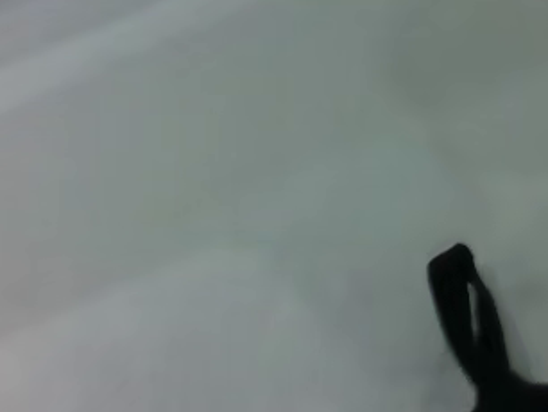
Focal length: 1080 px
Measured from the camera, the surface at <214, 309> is 281 millimetres away.
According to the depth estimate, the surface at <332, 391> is 265 millimetres from the camera.
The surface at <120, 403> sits 274 millimetres from the camera.
